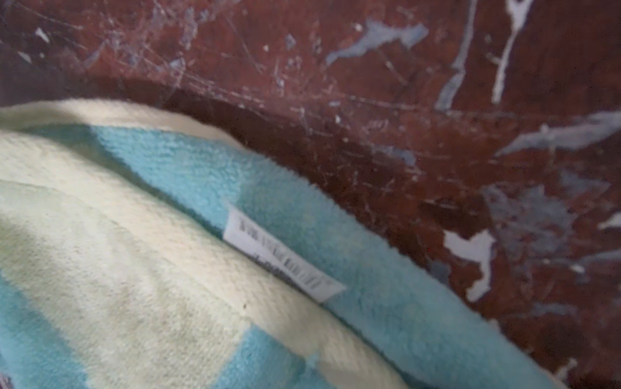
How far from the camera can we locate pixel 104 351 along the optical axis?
0.397 ft

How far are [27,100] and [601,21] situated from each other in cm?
15.7

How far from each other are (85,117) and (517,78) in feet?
0.35

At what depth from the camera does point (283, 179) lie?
89 mm

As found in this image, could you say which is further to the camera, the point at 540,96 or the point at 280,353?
the point at 280,353

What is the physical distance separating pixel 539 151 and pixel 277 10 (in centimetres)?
6.3

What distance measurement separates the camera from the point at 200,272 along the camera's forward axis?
9.6 cm

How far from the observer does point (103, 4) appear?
0.338ft

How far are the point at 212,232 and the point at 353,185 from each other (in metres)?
0.04

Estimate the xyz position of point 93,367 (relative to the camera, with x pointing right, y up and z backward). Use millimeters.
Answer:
(-71, -53, -124)

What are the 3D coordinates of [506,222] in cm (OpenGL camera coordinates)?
(4.3, -0.6, -8.0)

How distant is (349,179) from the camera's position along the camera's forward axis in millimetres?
91

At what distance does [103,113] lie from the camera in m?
0.10

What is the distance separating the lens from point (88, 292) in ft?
0.39

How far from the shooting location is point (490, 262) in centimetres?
8.3

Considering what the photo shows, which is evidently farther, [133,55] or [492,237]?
[133,55]

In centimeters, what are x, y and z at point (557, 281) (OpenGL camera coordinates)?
(5.4, -1.8, -7.9)

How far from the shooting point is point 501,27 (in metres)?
0.07

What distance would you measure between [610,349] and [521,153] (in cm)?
4.6

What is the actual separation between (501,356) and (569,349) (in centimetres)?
1.9
